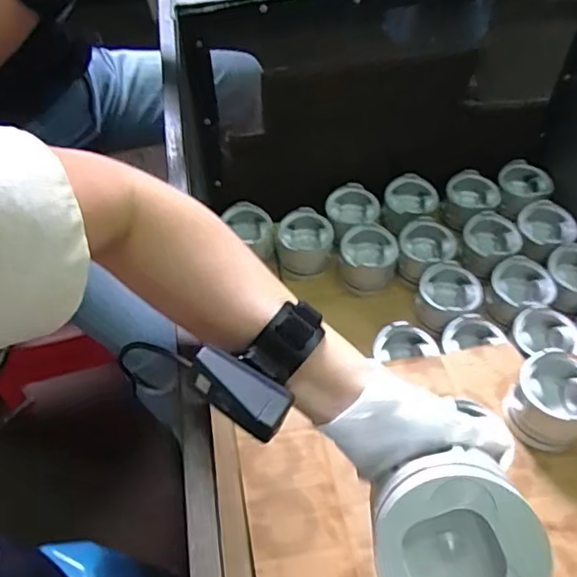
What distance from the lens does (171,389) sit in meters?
0.674

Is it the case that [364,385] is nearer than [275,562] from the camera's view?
Yes

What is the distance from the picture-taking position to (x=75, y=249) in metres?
0.262

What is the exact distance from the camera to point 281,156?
40.33 inches

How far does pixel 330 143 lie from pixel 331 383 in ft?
2.367

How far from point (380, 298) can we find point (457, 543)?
27.07 inches

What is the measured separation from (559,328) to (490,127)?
0.440m

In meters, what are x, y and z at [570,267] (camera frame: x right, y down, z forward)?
(0.513, -0.038, 1.009)

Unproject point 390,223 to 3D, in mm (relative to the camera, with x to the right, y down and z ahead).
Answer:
(205, -131, 1111)

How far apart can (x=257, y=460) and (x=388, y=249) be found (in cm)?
45.8

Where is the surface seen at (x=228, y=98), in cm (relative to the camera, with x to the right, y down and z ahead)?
(-11.0, -34.8, 101.4)

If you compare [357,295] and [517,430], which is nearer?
[517,430]

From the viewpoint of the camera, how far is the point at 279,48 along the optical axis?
40.19 inches

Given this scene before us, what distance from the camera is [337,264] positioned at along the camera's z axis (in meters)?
1.054

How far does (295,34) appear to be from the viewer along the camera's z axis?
36.90 inches

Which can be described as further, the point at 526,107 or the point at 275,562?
the point at 526,107

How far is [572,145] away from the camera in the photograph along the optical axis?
1.047 m

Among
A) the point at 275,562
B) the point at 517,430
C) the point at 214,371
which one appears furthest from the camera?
the point at 517,430

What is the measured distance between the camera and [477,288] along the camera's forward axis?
0.964m

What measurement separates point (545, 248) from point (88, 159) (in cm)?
87.8

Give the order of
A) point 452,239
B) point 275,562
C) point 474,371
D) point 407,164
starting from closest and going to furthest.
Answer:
1. point 275,562
2. point 474,371
3. point 452,239
4. point 407,164

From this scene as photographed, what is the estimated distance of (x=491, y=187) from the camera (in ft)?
3.612

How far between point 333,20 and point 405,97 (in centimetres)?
17.4
